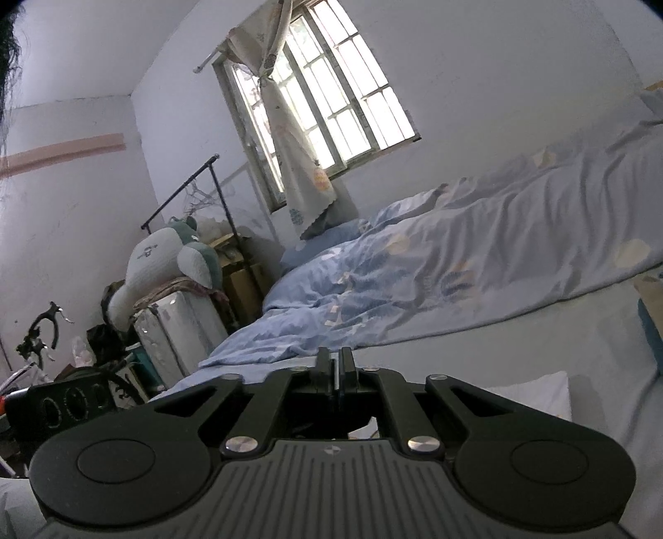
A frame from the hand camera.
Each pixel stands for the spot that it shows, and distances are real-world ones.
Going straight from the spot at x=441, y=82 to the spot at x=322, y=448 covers 146.1cm.
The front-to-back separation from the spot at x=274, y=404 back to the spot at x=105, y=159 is 187.1cm.
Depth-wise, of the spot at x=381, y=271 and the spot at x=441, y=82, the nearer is the spot at x=381, y=271.
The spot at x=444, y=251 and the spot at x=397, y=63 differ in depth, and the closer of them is the spot at x=444, y=251.
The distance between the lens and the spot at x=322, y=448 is 5.6cm.
